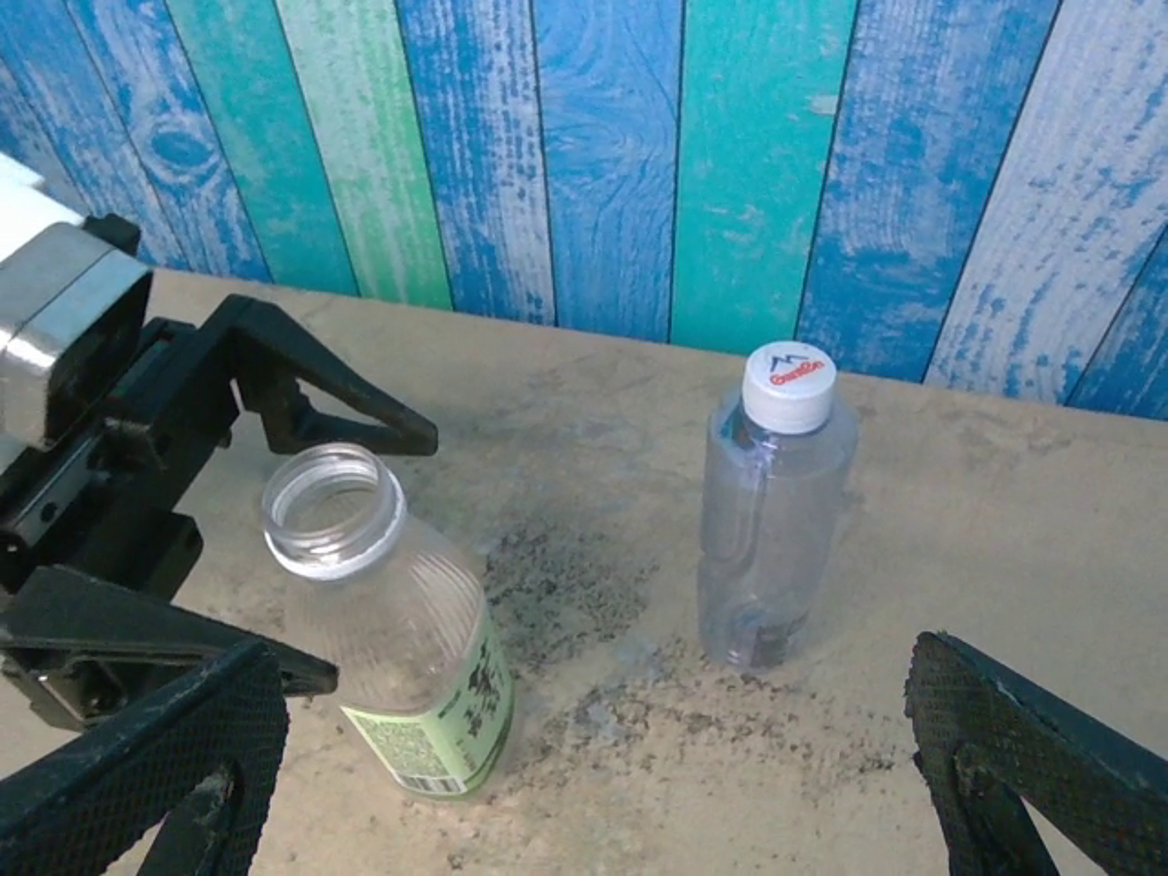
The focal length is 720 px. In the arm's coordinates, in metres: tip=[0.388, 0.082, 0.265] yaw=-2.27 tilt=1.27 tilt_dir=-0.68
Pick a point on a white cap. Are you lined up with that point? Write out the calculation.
White cap: pixel (791, 387)
Going straight down, the gripper lands: below the image
Error right in the image ≈ 0.063 m
Error up in the image ≈ 0.141 m
Image right, in the arm's axes = (cos(yaw), sin(yaw)) = (cos(-2.27), sin(-2.27)) = (-0.644, -0.765)
Image up, in the arm's axes = (-sin(yaw), cos(yaw)) = (0.765, -0.644)
Move = error right × image right + error up × image up = 0.063 × (-0.644, -0.765) + 0.141 × (0.765, -0.644) = (0.067, -0.139) m
Target = tip + move = (0.388, 0.082) + (0.067, -0.139) = (0.455, -0.057) m
Distance to move = √(0.067² + (-0.139)²) = 0.154 m
Lined up (within 0.02 m)? 0.154 ≥ 0.02, so no
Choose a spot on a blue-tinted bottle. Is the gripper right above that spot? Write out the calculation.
Blue-tinted bottle: pixel (774, 521)
Going straight down, the gripper lands: below the image
Error right in the image ≈ 0.062 m
Error up in the image ≈ 0.125 m
Image right, in the arm's axes = (cos(yaw), sin(yaw)) = (cos(-2.27), sin(-2.27)) = (-0.644, -0.765)
Image up, in the arm's axes = (-sin(yaw), cos(yaw)) = (0.765, -0.644)
Move = error right × image right + error up × image up = 0.062 × (-0.644, -0.765) + 0.125 × (0.765, -0.644) = (0.056, -0.128) m
Target = tip + move = (0.388, 0.082) + (0.056, -0.128) = (0.444, -0.046) m
Distance to move = √(0.056² + (-0.128)²) = 0.140 m
Lined up (within 0.02 m)? 0.140 ≥ 0.02, so no
